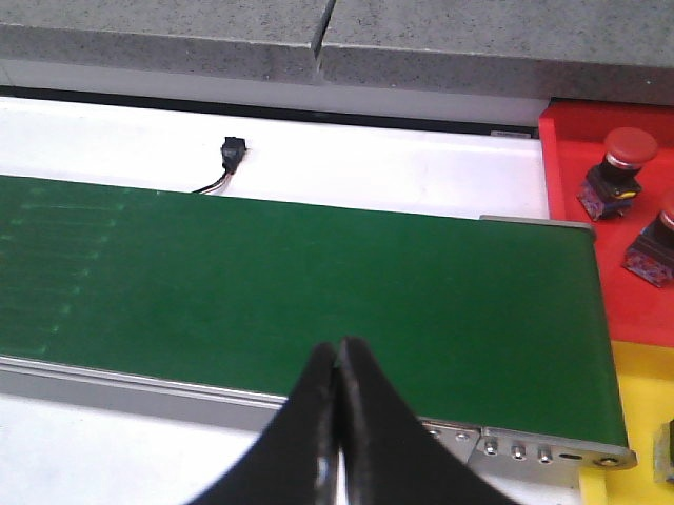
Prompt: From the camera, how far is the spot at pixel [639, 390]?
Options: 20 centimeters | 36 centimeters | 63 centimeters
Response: 36 centimeters

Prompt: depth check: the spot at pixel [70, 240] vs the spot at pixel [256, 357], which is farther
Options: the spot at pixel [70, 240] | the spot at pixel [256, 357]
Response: the spot at pixel [70, 240]

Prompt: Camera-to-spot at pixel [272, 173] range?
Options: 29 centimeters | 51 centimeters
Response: 51 centimeters

